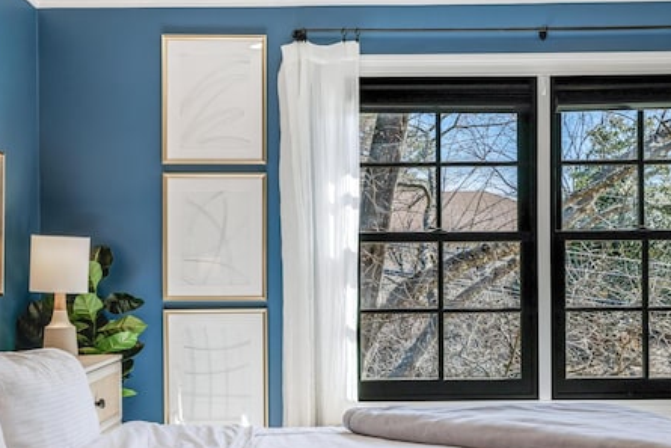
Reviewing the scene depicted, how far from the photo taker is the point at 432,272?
3.49 meters

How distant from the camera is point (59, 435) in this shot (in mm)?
1851

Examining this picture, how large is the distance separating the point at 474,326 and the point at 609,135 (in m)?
1.15

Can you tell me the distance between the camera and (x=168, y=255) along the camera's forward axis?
3443 mm

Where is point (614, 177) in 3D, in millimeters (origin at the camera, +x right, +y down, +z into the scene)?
(1368, -229, 3462)

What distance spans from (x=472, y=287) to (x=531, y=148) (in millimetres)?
732

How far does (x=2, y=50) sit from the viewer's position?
10.4ft

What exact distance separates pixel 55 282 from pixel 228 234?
0.84 metres

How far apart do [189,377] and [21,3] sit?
188cm

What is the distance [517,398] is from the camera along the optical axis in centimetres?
339

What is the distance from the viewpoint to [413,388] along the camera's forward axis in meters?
3.44

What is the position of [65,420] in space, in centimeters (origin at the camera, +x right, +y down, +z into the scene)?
(-72, 52, 190)

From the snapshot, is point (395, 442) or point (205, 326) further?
point (205, 326)

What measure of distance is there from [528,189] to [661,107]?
76cm

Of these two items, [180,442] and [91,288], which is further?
[91,288]

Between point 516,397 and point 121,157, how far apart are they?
7.32 ft

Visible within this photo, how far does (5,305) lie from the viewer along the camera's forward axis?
3130 millimetres

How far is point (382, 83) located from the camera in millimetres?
3494

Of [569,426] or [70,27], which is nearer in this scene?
[569,426]

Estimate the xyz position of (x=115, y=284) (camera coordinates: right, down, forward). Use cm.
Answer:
(-105, 29, 346)

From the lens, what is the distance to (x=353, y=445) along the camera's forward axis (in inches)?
79.4
